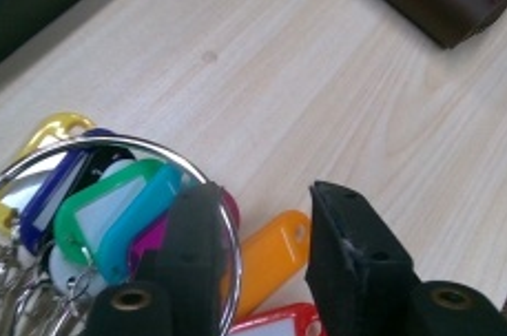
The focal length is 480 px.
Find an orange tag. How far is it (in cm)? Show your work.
Position in the image: (271, 259)
Edges: (247, 239), (284, 281)
Apparent span = sqrt((284 - 247)^2 + (281 - 239)^2) = 56 px
Real span ≈ 1.8 cm
Depth = focal length * real span / apparent span = 480 * 1.8 / 56 = 15.4 cm
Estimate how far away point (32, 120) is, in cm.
16.4
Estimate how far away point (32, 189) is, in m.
0.153
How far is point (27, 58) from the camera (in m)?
0.171
